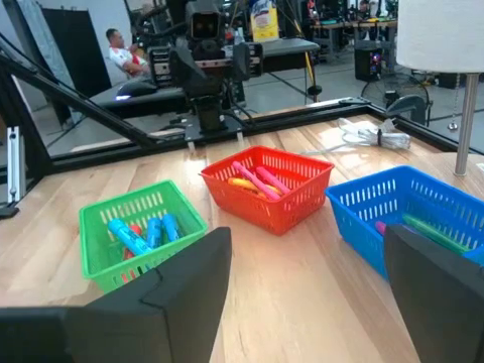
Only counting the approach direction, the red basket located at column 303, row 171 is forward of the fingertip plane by thirty-three centimetres.
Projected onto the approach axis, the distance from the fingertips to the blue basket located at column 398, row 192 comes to twenty-six centimetres.
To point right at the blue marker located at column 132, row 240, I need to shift seventeen centimetres to the left and thirteen centimetres down.
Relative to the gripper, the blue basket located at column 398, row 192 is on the right.
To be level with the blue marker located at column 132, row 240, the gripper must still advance twenty-two centimetres.
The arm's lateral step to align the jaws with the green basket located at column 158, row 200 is seventeen centimetres to the left.
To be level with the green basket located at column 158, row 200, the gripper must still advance thirty centimetres.
